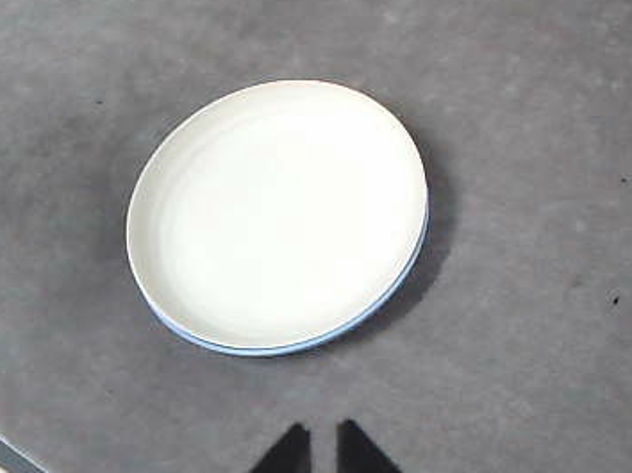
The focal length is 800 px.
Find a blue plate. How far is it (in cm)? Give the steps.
Pixel: (395, 277)
Endpoints: (128, 256), (427, 181)
Size in the image = sqrt((427 - 128)^2 + (256 - 181)^2) = 308 px
Real size: about 20.2 cm
Depth = focal length * real size / size in the image = 800 * 20.2 / 308 = 52.5 cm
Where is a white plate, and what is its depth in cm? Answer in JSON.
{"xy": [274, 209], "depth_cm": 54.9}
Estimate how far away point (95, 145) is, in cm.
63.7
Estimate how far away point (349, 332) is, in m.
0.499
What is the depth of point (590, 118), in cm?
54.4
